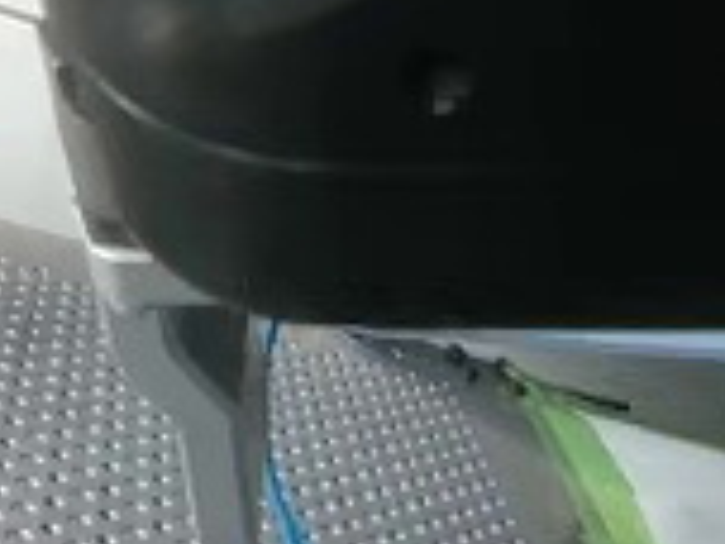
Checking: how far is the spot at (21,474) from my camera right now?
=> 21.2in.
Depth to the spot at (11,150), please.
=> 48.0in.
Please tell me the depth of the spot at (288,465) as seen from the camera.
=> 24.6in.
Do you think the spot at (674,393) or the spot at (26,331) is closer to the camera?
=> The spot at (26,331).
What depth would a depth sensor at the camera report for the spot at (522,403)?
=> 32.1in.
Depth to the spot at (88,403), please.
=> 24.4in.
Determine the distance from the spot at (21,474) to the spot at (288,465).
=> 5.1in.
